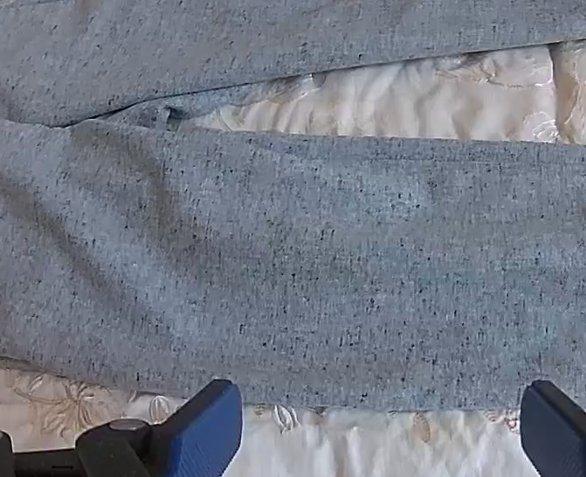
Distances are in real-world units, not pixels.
### what is distance between pixel [98, 73] and pixel [99, 230]
15.1 centimeters

### How far away from the viewer does pixel [62, 41] sit?
53.6 centimeters

### What's the distance to pixel [99, 230] from the camera position?
42.7 centimeters

